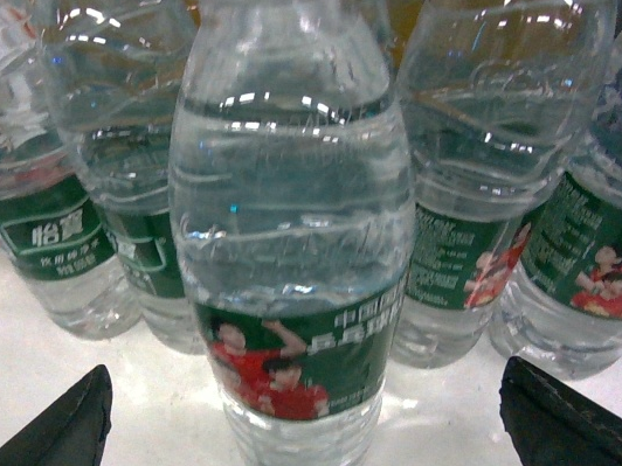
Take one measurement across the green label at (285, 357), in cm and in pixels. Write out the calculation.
Physical size ≈ 5.0 cm
Edges: (213, 367), (391, 344)
Apparent size = sqrt((391 - 213)^2 + (367 - 344)^2) = 179 px
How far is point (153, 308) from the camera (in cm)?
23.6
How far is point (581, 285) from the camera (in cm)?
18.6
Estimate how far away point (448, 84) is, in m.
0.145
